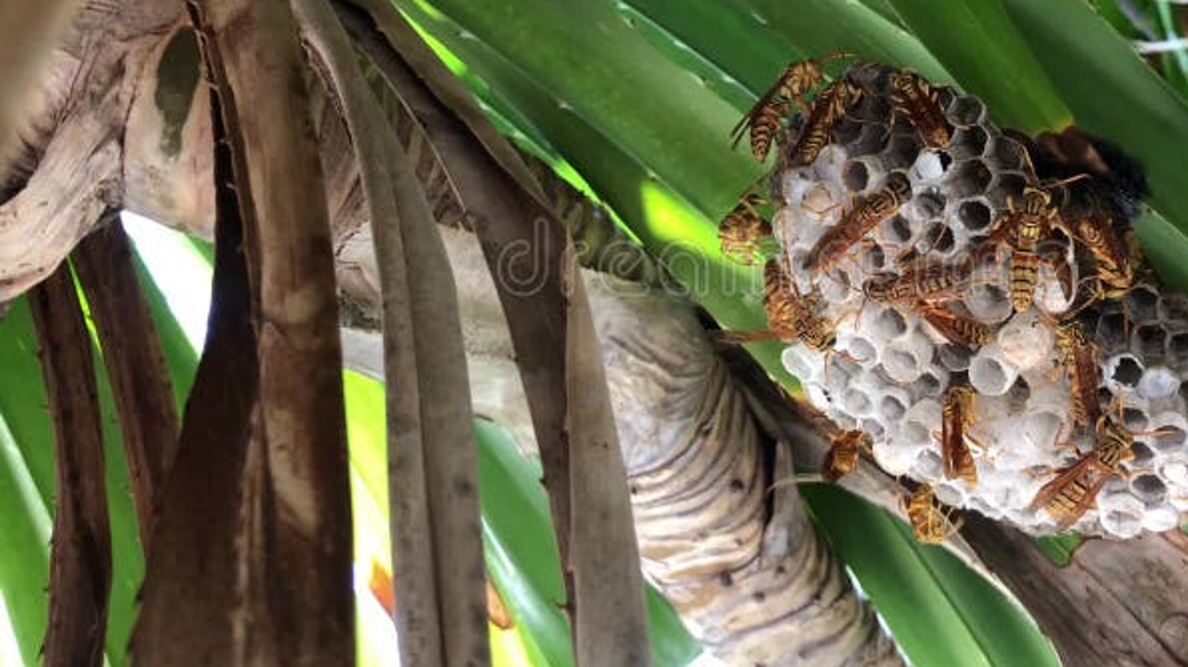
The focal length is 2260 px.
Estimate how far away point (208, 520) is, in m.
0.270
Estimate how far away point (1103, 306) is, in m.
0.369
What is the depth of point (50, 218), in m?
0.344
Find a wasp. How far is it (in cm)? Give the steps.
Pixel: (1025, 240)
Endpoints: (1015, 310), (1033, 186)
Size in the image = sqrt((1033 - 1015)**2 + (310 - 186)**2) = 125 px
Physical size ~ 1.9 cm
Depth = focal length * physical size / size in the image = 2260 * 1.9 / 125 = 34.4 cm
